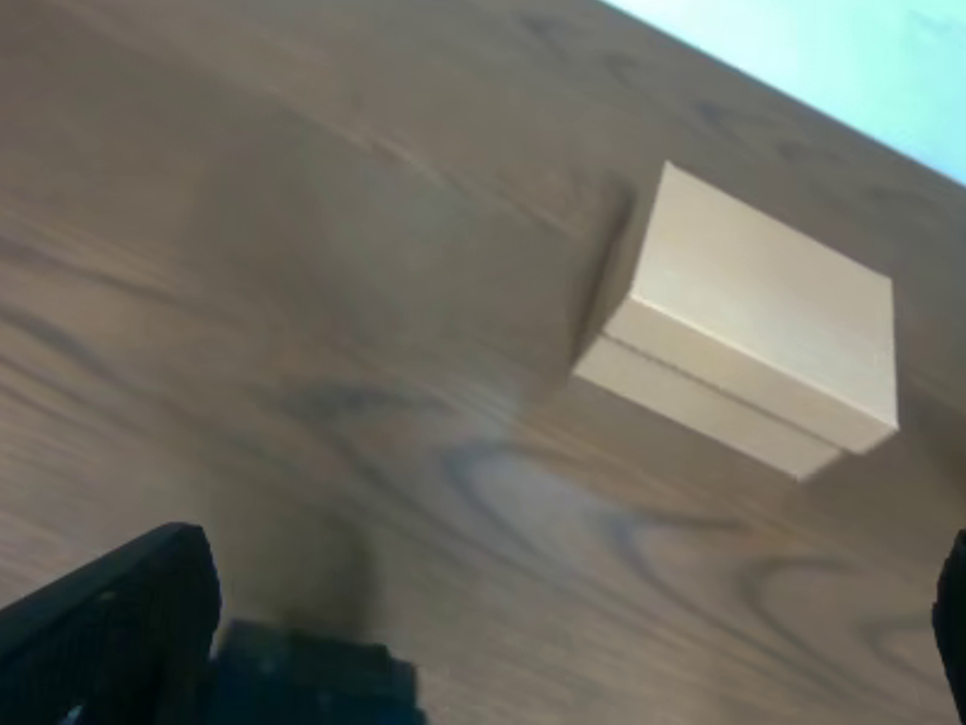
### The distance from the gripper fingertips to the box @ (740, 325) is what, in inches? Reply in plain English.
About 16.4 in from the box @ (740, 325).

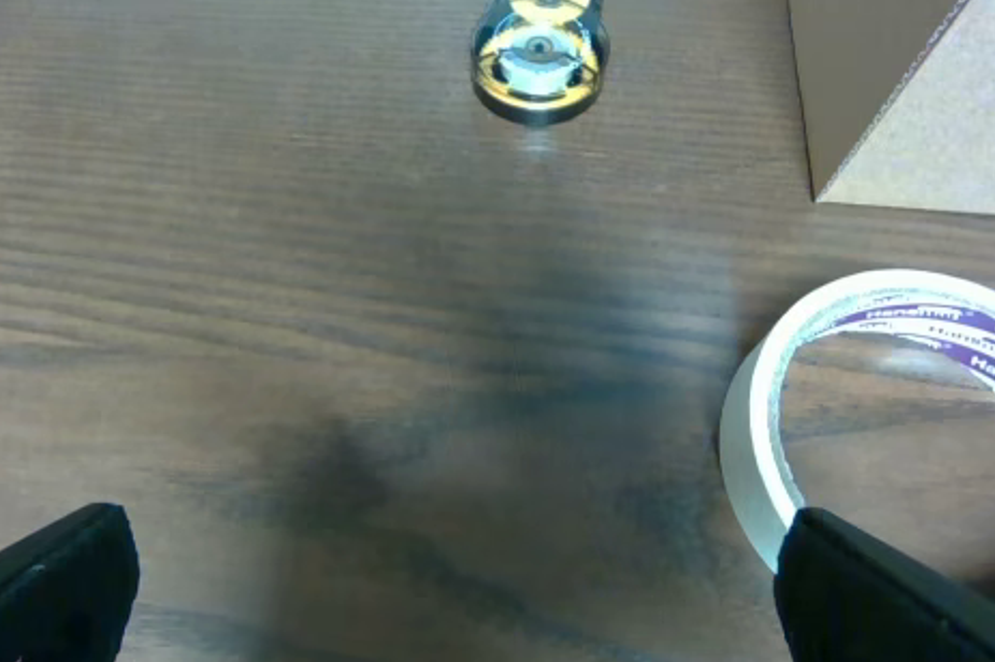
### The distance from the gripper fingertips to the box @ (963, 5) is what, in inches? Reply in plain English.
About 6.2 in from the box.

